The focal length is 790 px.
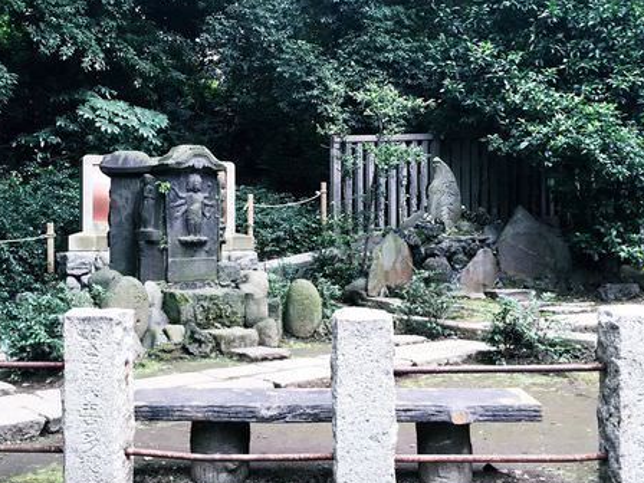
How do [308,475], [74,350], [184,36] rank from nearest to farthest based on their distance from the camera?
[74,350]
[308,475]
[184,36]

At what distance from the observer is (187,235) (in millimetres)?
8520

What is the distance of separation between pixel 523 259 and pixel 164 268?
225 inches

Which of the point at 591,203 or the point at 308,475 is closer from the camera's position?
the point at 308,475

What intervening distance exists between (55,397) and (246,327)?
2.99 metres

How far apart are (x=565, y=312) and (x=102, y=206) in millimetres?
6280

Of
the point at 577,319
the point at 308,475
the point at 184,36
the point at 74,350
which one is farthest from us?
the point at 184,36

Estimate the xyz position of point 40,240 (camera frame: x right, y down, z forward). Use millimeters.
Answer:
(-4421, -10, 12183)

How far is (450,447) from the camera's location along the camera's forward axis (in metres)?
4.01

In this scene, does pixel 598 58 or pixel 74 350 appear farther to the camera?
pixel 598 58

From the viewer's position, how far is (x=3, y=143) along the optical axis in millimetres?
16024

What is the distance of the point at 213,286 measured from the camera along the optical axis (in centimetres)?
867

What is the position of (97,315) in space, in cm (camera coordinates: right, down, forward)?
(-99, 33, 343)

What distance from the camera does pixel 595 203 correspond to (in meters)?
11.4

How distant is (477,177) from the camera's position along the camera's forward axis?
1351 cm

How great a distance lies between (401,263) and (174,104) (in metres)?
7.42

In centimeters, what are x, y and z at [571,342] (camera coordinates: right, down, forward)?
(226, 92, 729)

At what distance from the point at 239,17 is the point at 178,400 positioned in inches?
481

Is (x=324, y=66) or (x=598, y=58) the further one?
(x=324, y=66)

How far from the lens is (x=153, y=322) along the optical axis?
786 centimetres

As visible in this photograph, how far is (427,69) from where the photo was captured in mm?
13229

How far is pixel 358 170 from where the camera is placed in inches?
509

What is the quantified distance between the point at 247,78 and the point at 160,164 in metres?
7.45
